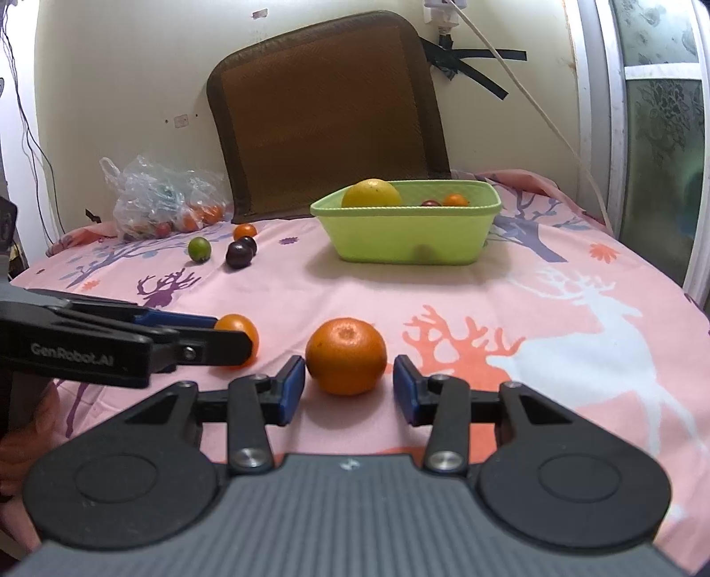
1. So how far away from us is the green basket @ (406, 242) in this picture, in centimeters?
27.4 centimeters
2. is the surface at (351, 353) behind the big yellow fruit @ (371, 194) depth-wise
no
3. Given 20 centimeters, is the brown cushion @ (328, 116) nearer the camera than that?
no
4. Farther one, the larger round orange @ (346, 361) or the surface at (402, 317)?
the surface at (402, 317)
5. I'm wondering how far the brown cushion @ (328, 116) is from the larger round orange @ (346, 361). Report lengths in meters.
0.482 meters
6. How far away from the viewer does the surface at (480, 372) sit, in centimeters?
16.1 centimeters
